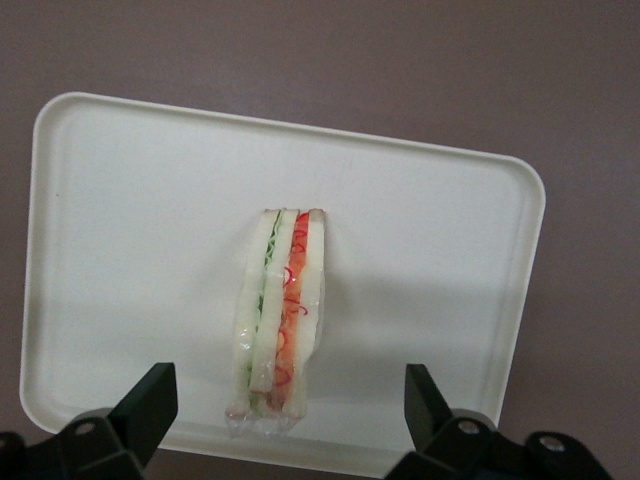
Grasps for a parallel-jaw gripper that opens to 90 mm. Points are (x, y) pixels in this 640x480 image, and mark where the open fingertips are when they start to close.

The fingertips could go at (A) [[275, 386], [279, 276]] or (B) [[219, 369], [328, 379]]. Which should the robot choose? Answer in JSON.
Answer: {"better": "B", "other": "too_narrow"}

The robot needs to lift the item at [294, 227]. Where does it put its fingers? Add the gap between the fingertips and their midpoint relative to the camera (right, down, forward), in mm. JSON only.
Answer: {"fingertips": [[223, 312], [333, 324]], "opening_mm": 73, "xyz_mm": [-29, 48, 253]}

